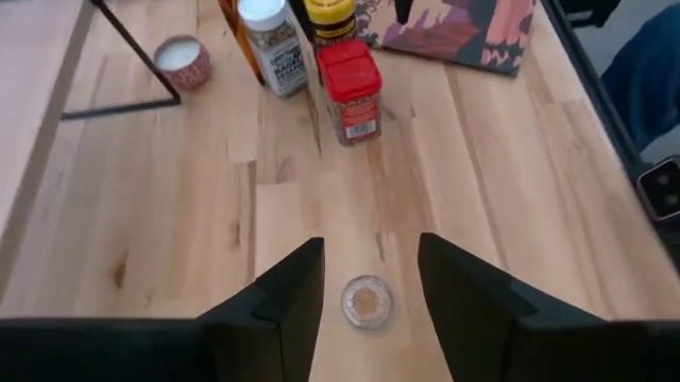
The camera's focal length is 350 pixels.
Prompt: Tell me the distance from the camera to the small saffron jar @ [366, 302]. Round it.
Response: 24 cm

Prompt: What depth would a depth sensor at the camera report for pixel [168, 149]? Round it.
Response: 39 cm

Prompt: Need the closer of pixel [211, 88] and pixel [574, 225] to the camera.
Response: Pixel [574, 225]

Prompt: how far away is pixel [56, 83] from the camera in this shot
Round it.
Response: 24 cm

